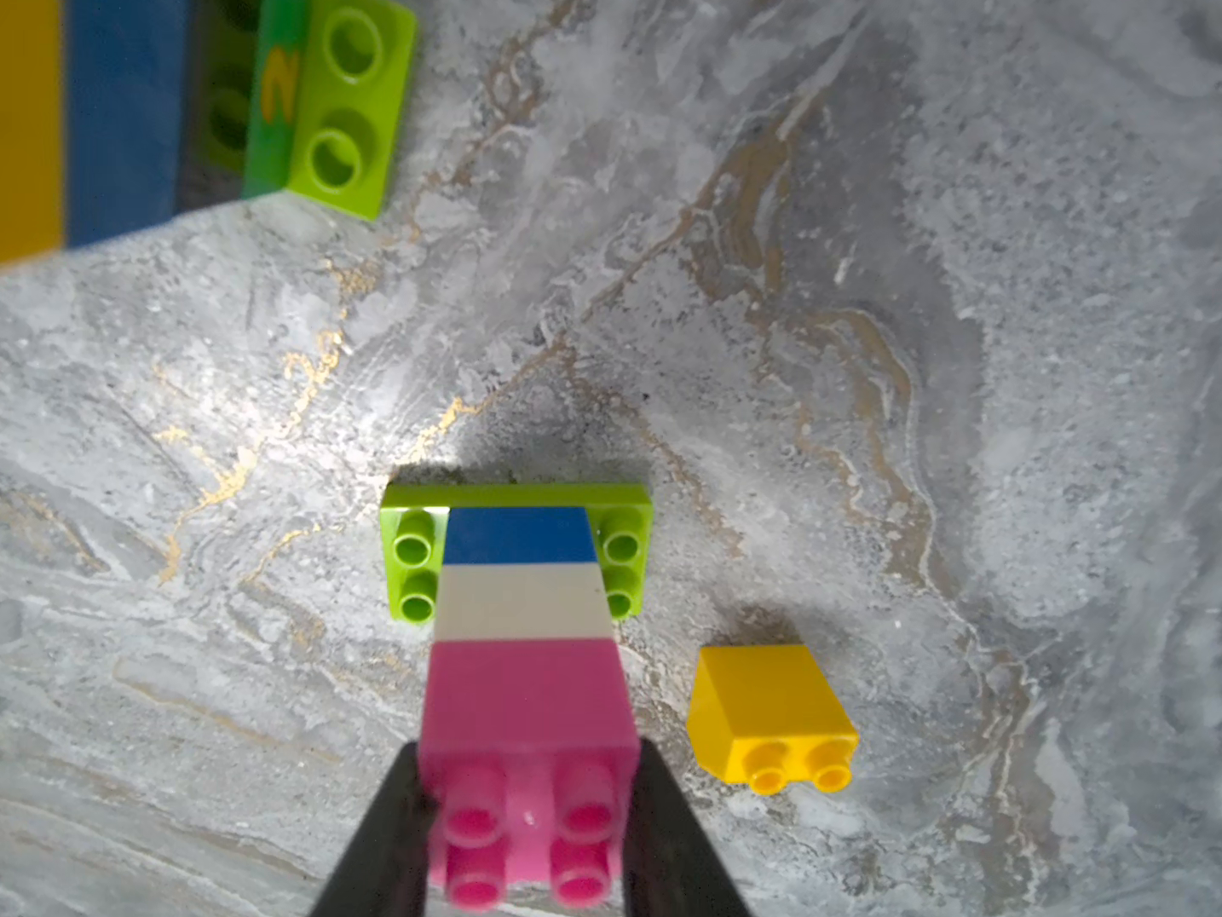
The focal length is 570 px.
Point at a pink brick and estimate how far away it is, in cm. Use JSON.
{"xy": [532, 745], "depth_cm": 7.8}
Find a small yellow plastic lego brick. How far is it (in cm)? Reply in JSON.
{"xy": [770, 727], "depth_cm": 14.0}
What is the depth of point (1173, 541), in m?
0.152
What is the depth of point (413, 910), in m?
0.076
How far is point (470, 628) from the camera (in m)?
0.094
